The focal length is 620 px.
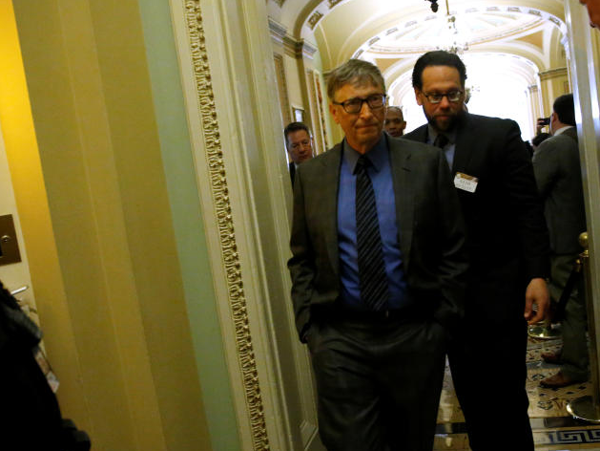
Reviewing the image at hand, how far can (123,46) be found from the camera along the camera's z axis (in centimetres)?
235

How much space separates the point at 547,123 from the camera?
22.1ft

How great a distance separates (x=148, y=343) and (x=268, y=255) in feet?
1.99

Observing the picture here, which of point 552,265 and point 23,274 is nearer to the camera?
point 23,274

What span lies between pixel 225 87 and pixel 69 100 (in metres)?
0.58

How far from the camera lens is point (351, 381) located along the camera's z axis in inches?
78.3

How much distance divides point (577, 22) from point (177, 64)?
1.53 m

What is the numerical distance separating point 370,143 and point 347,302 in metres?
0.53

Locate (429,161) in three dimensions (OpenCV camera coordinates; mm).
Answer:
(433, -215, 2062)

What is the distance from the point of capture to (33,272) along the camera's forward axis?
6.59 feet

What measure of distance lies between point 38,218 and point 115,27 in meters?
0.78

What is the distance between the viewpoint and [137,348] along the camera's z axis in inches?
89.1

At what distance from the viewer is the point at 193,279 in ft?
8.40

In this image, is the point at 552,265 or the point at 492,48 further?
the point at 492,48

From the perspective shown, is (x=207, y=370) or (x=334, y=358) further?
(x=207, y=370)

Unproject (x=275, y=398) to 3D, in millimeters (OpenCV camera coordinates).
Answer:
(-101, 714, 2564)

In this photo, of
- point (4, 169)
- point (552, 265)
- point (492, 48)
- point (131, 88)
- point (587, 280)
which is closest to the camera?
point (4, 169)

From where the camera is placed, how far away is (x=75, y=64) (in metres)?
2.16

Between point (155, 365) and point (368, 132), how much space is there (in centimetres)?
114

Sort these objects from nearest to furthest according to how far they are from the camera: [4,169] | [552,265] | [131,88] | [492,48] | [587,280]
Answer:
[4,169] → [131,88] → [587,280] → [552,265] → [492,48]

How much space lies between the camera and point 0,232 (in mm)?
1951

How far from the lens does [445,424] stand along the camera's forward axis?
3474mm

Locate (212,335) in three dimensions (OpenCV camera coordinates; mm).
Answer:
(-358, 453, 2580)
